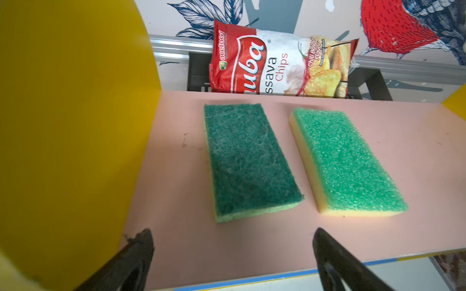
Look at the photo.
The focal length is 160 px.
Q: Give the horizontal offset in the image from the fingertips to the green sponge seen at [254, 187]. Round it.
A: 2 centimetres right
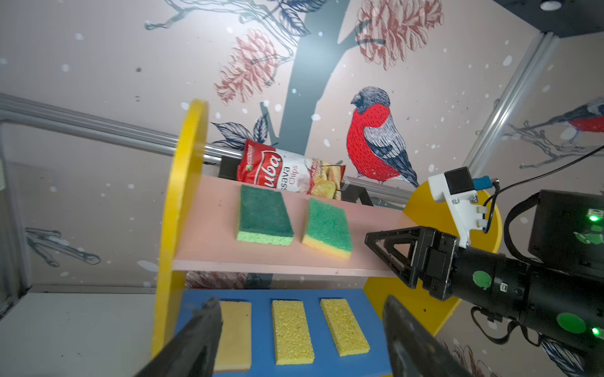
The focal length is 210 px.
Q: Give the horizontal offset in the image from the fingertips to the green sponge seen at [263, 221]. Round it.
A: 5 centimetres left
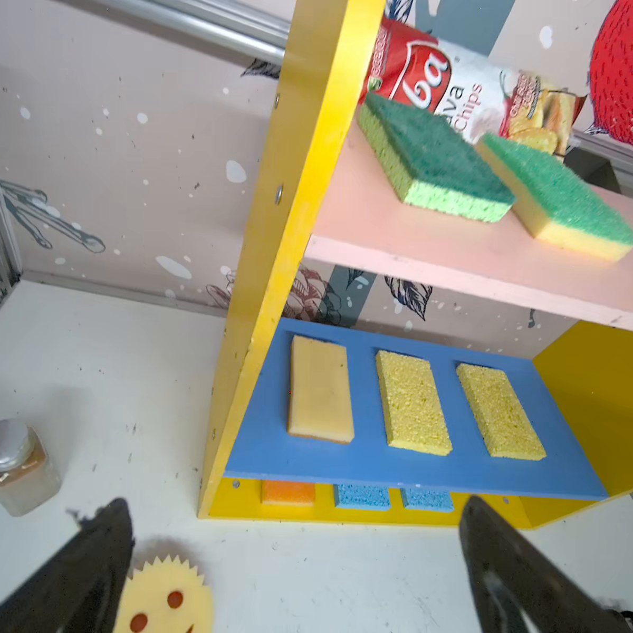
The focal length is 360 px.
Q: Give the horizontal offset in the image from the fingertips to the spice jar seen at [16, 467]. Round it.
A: 26 centimetres left
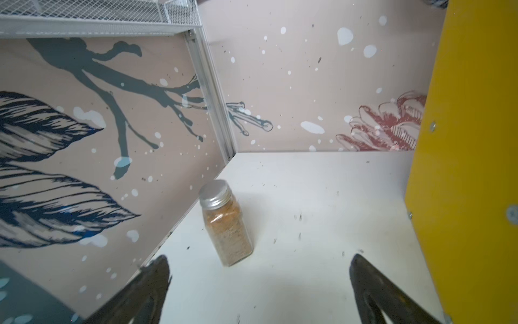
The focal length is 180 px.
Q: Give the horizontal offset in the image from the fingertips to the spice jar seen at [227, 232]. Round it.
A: 4 centimetres left
